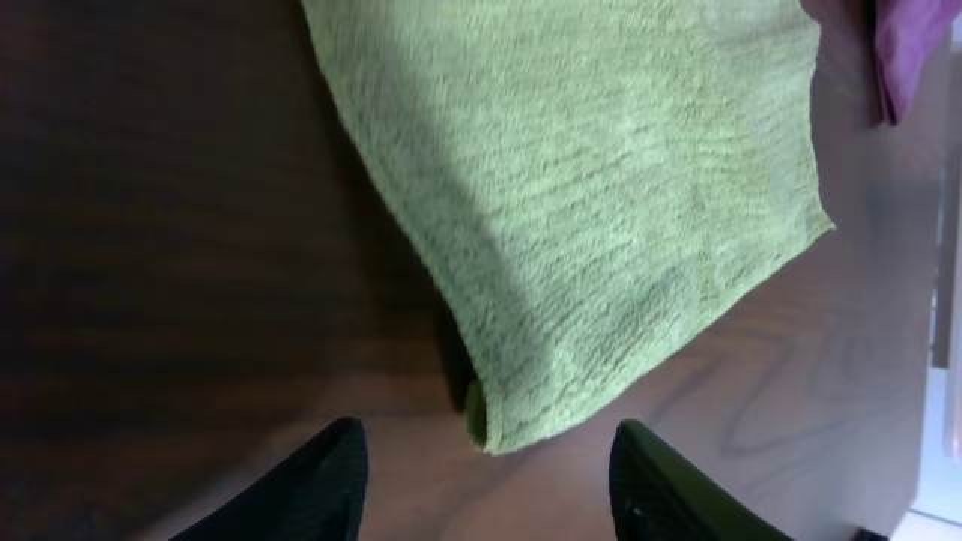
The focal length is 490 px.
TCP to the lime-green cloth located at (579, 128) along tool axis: 8.8 centimetres.
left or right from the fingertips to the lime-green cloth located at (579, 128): Right.
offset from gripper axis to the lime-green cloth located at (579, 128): Right by 3.1 centimetres / up by 4.5 centimetres.
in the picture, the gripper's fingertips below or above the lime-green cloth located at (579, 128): Below.
